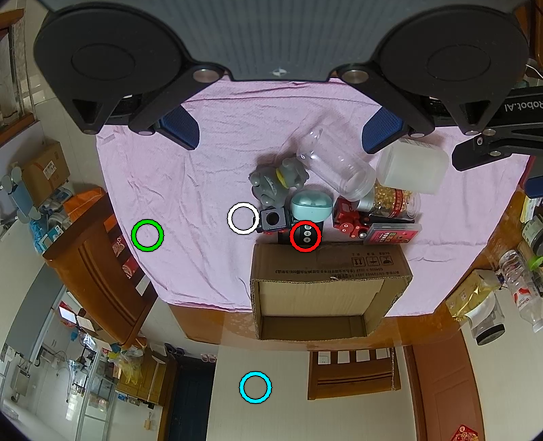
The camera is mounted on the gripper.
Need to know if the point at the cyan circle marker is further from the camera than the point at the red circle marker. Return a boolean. true
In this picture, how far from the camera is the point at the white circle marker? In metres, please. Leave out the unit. 0.378
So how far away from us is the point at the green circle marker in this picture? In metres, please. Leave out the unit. 0.404
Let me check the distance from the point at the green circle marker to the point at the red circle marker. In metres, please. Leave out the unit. 0.277
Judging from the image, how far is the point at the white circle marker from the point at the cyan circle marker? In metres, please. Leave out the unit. 2.000
